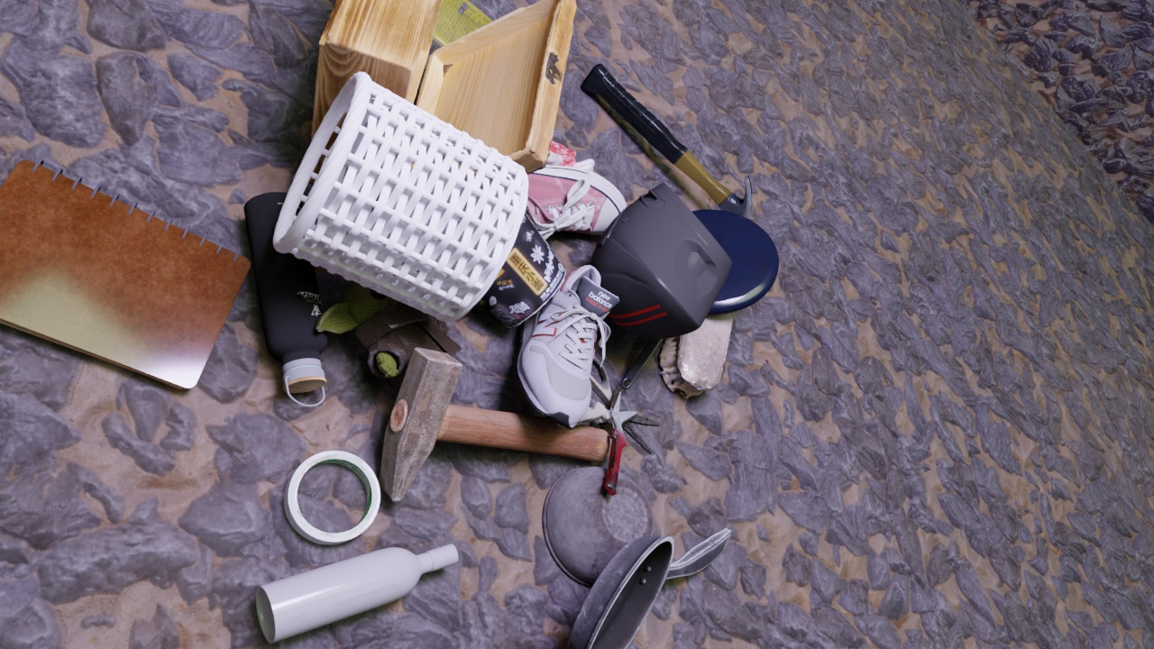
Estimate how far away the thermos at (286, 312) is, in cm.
87.0
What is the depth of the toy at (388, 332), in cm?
91.2
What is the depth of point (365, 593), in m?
0.779
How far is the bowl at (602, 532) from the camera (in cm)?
98.1
